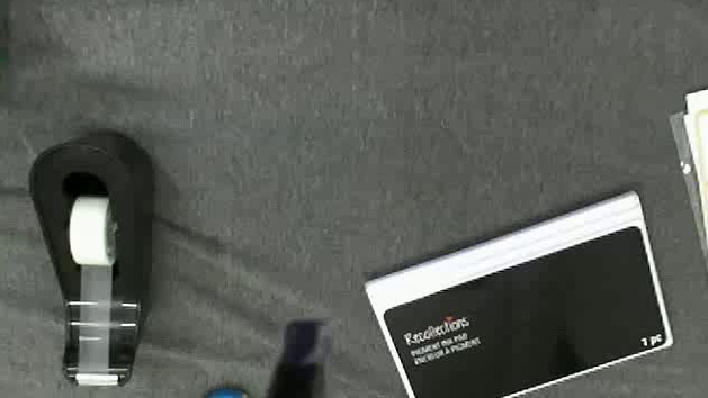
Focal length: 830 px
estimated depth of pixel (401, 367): 0.60 m
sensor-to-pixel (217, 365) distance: 0.60 m
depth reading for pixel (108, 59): 0.53 m
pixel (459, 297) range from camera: 0.58 m
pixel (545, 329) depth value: 0.59 m
